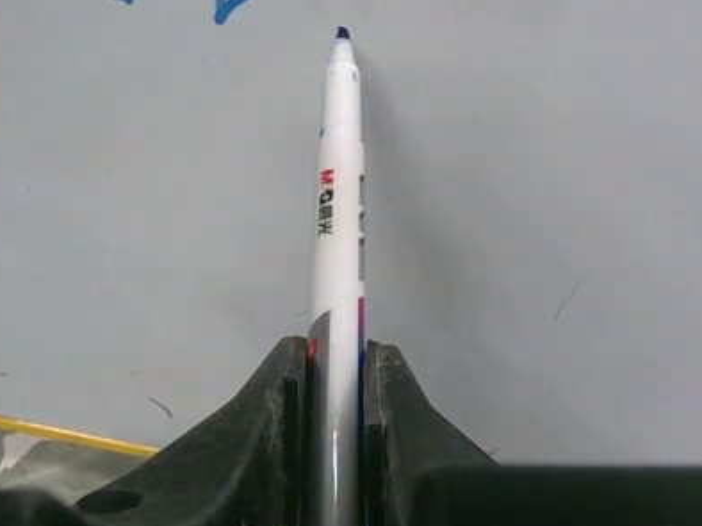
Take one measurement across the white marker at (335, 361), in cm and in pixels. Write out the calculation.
True size ≈ 1.0 cm
Edge pixels: (307, 361), (366, 361)
Apparent size = 366 − 307 = 59 px
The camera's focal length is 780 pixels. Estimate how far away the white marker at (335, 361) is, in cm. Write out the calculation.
Distance from the camera = focal length × true size ÷ apparent size = 780 × 1.0 ÷ 59 = 13.2 cm
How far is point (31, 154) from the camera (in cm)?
20.3
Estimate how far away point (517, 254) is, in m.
0.24
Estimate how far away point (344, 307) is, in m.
0.14
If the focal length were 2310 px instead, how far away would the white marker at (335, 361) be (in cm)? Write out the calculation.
Distance from the camera = focal length × true size ÷ apparent size = 2310 × 1.0 ÷ 59 = 39.2 cm
